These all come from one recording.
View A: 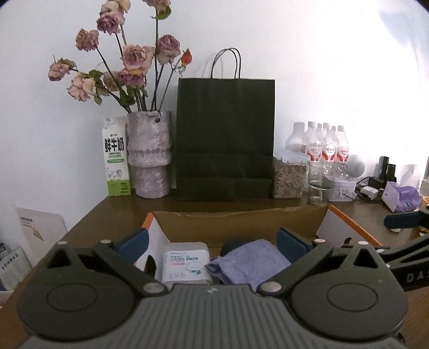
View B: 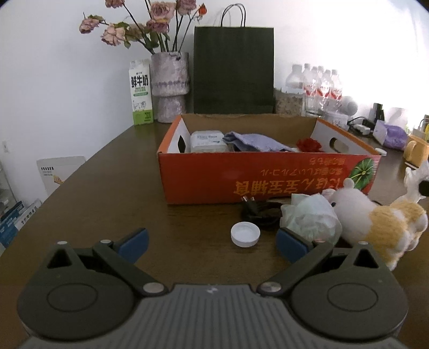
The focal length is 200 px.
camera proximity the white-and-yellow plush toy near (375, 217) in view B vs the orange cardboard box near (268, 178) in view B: The white-and-yellow plush toy.
